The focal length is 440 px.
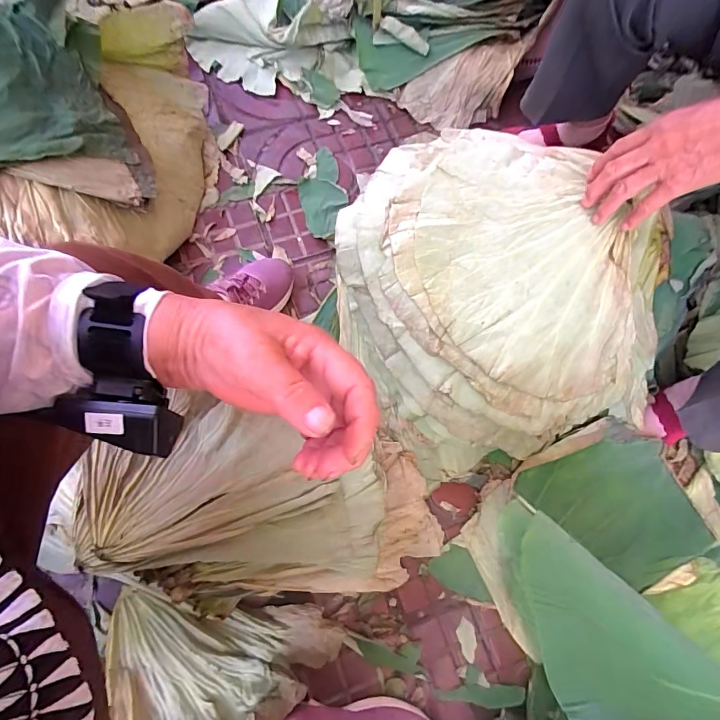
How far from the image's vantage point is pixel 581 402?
1.920 ft

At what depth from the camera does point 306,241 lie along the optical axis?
2.681 feet

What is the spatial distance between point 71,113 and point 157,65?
0.763 ft

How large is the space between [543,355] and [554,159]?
0.240 meters

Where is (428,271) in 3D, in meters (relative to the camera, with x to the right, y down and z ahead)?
(0.088, -0.115, 0.592)

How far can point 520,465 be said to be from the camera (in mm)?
678

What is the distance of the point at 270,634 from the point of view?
58.3 cm

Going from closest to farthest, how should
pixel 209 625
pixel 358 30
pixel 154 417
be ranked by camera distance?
pixel 154 417
pixel 209 625
pixel 358 30

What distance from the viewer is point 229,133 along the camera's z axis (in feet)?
2.850

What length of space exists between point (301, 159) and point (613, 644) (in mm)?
858

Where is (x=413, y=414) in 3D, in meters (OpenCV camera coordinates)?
(0.075, 0.079, 0.618)

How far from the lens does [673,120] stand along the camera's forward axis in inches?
17.74

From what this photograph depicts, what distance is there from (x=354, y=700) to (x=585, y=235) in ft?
2.220

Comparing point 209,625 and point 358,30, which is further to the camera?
point 358,30

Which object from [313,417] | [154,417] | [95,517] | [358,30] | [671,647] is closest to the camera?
[313,417]

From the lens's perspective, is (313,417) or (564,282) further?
(564,282)

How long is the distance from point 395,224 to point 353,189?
28.1 cm

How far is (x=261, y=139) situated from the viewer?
87.2cm

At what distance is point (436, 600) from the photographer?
62.9cm

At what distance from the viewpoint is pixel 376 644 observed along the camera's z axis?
0.597 m

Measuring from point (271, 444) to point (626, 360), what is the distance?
47.5 cm

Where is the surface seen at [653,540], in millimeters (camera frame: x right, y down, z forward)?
(438, 272, 663)

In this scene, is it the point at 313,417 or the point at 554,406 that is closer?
the point at 313,417
